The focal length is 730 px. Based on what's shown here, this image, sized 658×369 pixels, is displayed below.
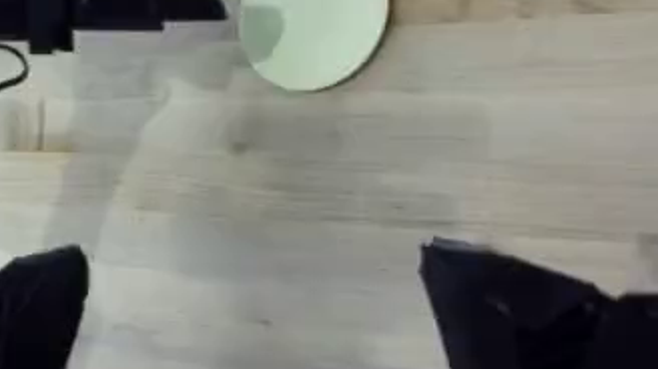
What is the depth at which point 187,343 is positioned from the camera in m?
0.548

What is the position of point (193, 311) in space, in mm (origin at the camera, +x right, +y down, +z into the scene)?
(-104, 97, 550)

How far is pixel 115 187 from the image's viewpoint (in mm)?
587

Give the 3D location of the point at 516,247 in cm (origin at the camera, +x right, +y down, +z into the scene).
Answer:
(11.5, 3.9, 46.8)

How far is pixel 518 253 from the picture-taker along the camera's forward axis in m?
0.468

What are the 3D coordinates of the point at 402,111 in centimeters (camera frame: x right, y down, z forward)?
(4.8, -4.9, 50.3)

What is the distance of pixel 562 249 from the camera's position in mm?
458

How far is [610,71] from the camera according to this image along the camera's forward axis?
458 millimetres

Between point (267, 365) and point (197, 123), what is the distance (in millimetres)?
192

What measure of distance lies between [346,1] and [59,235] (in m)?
0.307

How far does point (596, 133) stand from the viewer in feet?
1.501

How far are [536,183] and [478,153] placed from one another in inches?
1.58

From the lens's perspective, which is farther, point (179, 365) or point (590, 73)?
point (179, 365)

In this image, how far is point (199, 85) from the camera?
0.566m

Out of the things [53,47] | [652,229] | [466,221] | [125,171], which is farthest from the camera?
[125,171]

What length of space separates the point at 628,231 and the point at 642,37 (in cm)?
11.4

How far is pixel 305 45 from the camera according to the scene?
0.529m

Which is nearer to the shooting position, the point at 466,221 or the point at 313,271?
the point at 466,221

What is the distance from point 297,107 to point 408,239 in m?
0.125

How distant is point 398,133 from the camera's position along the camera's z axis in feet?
1.651

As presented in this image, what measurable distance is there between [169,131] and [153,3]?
164mm

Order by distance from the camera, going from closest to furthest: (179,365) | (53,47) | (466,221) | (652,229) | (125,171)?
(53,47) < (652,229) < (466,221) < (179,365) < (125,171)

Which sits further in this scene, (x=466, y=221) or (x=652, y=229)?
(x=466, y=221)
